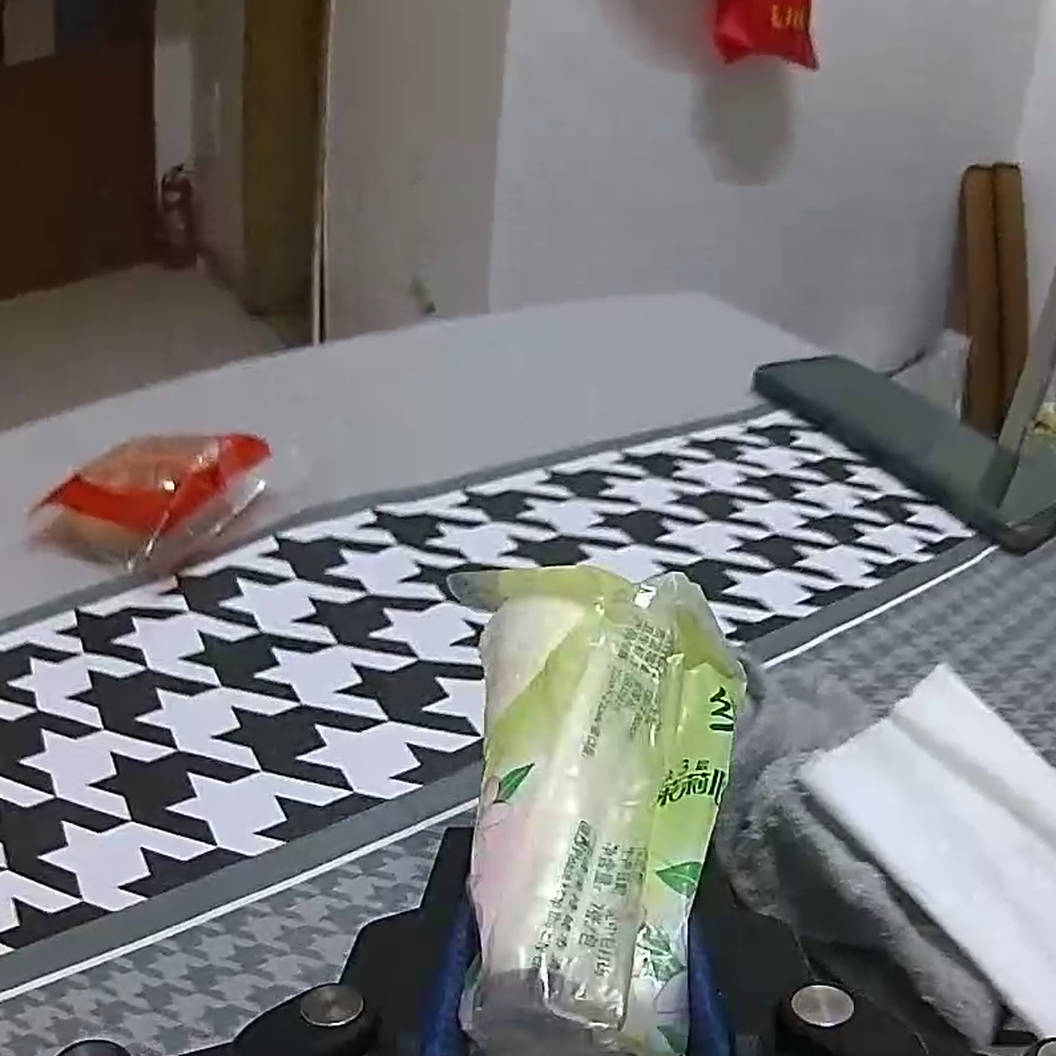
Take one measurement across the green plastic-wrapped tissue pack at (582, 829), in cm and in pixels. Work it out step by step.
Actual size ≈ 3.2 cm
Opposite edges: (473, 833), (714, 826)
Size in the image = √((714 - 473)² + (833 - 826)²) = 241 px
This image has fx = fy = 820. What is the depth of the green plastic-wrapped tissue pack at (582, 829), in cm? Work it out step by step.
Depth = focal length · actual size / size in the image = 820 · 3.2 / 241 = 10.9 cm
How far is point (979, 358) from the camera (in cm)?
193.6
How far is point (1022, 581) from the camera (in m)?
0.29
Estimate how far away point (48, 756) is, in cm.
18.5
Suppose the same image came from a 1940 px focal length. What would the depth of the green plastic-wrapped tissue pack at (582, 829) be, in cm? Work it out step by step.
Depth = focal length · actual size / size in the image = 1940 · 3.2 / 241 = 25.8 cm
